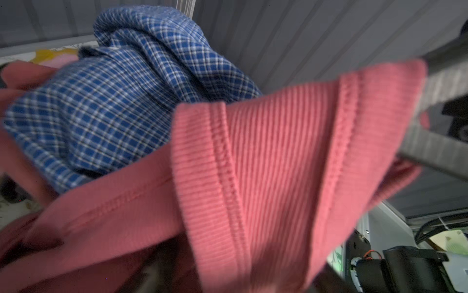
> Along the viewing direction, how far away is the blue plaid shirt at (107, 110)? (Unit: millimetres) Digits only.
84
